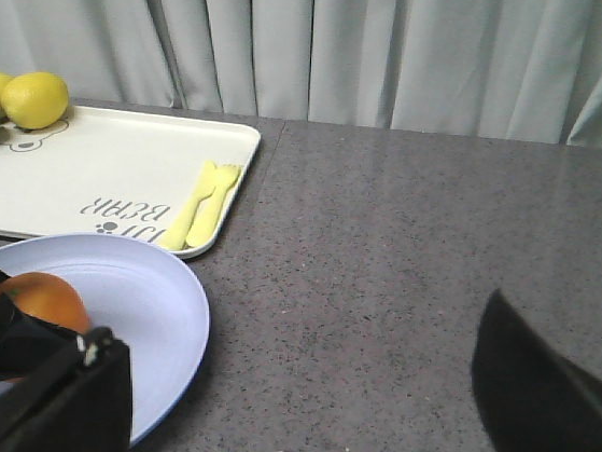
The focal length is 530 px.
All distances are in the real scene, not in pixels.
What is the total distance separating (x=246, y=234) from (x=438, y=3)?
347mm

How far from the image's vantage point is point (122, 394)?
0.112 metres

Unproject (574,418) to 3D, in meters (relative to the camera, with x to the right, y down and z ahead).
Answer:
(0.040, 0.028, 0.080)

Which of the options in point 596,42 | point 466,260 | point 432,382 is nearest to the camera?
point 432,382

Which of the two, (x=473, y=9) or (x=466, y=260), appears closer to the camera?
(x=466, y=260)

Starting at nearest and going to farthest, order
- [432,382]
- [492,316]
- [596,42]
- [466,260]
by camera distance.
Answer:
[492,316] < [432,382] < [466,260] < [596,42]

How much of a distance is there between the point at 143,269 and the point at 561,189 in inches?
18.27

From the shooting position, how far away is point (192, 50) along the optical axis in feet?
2.167

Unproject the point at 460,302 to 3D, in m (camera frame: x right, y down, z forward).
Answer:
(0.134, 0.064, 0.452)

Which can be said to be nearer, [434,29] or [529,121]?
[434,29]

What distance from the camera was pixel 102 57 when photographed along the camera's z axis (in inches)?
27.76

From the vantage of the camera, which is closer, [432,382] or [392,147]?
[432,382]

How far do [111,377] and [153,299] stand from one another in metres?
0.327

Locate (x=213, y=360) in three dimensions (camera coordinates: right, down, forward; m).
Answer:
(-0.064, 0.098, 0.390)

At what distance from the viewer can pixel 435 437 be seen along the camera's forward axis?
35.0 centimetres

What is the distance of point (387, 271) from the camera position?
0.479 metres

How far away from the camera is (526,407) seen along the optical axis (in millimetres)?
95

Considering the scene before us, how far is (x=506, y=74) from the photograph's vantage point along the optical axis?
0.662 metres

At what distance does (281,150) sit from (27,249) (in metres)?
0.317

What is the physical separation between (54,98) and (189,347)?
0.436 meters

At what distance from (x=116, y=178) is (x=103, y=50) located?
9.01 inches

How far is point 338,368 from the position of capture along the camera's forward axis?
389 millimetres

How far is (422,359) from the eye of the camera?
15.78 inches
